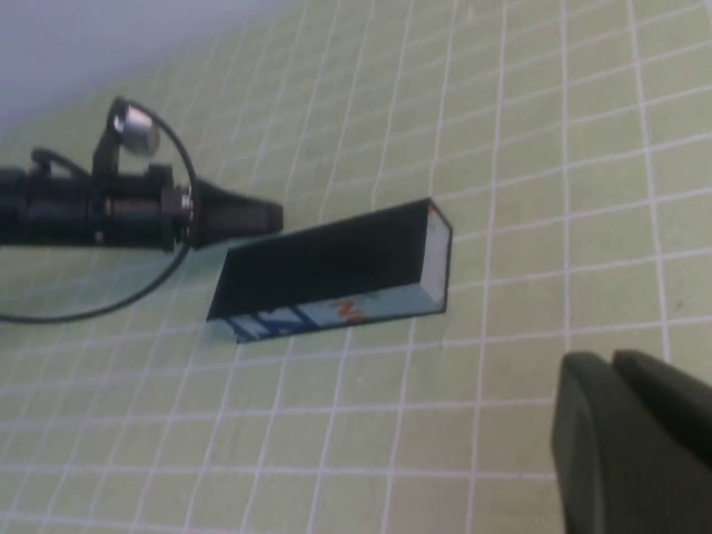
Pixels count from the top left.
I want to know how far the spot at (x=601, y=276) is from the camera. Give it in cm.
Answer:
approx. 38 cm
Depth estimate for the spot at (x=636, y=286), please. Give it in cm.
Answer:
approx. 37 cm
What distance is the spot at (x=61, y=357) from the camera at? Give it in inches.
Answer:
approx. 26 in
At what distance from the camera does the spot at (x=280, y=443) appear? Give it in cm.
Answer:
approx. 43 cm
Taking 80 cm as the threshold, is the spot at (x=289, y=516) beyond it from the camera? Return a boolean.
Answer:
false
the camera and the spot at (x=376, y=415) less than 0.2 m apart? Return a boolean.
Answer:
false
